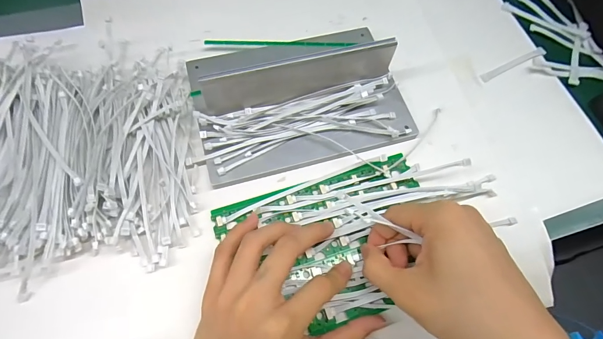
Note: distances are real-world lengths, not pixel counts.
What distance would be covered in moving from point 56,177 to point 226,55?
18.9 cm

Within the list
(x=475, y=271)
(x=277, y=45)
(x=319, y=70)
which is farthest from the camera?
(x=277, y=45)

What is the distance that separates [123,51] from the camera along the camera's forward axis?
0.36m

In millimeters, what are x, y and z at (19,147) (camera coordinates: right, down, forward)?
(-236, -18, 288)

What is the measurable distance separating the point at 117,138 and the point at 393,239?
0.25m

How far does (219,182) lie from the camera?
29.9 centimetres

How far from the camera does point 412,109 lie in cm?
34.0

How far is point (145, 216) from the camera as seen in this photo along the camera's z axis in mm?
282

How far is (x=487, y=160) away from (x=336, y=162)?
14.5 cm

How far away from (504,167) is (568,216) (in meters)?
0.07

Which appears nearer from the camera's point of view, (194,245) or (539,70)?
(194,245)

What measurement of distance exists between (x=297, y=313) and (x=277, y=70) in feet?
0.67

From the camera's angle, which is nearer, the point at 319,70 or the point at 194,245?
the point at 194,245

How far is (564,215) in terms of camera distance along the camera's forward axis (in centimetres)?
30.8

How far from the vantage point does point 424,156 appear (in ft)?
1.07

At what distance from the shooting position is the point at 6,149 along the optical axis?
11.31 inches

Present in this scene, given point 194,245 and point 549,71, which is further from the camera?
point 549,71

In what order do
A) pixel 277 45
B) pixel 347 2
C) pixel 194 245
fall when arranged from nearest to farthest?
pixel 194 245
pixel 277 45
pixel 347 2

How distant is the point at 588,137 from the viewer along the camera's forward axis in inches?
13.40

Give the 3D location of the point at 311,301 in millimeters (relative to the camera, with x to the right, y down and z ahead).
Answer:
(7, 87, 226)

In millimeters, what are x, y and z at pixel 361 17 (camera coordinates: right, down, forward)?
(68, -173, 391)

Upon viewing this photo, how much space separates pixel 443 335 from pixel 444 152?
175 mm

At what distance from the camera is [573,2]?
1.294 ft
